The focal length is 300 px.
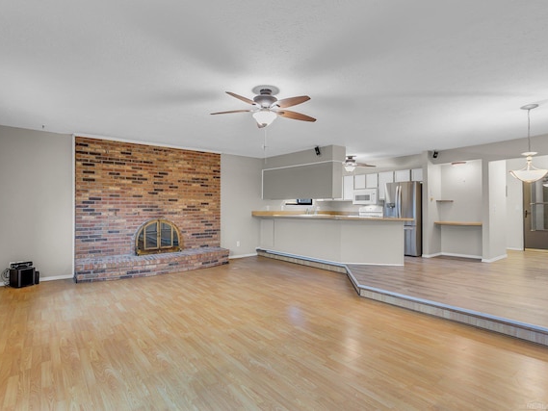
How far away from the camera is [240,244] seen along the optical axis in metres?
7.36

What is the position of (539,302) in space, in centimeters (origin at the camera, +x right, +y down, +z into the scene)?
(305, 112, 351)

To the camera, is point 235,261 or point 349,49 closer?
point 349,49

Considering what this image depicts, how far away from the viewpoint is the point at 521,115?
415 centimetres

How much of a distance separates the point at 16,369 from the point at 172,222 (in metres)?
4.13

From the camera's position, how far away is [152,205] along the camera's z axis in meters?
5.97

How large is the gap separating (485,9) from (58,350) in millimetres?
4145

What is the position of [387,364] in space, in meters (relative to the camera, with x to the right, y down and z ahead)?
(0.91, 1.27, 2.41)

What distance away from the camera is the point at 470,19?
207 cm

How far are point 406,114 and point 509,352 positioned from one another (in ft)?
9.59

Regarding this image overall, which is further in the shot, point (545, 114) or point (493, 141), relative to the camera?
point (493, 141)

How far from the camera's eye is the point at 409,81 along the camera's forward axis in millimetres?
3044

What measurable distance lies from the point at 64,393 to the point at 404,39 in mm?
3501

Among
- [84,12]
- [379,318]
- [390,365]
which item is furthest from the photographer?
[379,318]

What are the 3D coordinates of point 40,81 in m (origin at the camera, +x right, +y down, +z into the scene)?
(-2.39, -1.27, 2.96)

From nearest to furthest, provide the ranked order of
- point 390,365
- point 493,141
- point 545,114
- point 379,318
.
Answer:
point 390,365 → point 379,318 → point 545,114 → point 493,141

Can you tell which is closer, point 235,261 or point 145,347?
point 145,347

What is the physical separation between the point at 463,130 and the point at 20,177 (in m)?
7.31

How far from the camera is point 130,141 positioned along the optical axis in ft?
18.6

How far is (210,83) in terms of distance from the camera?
3047mm

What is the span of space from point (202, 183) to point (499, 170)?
21.3ft

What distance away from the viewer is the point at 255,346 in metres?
2.68

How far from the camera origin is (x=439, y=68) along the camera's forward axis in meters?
2.78
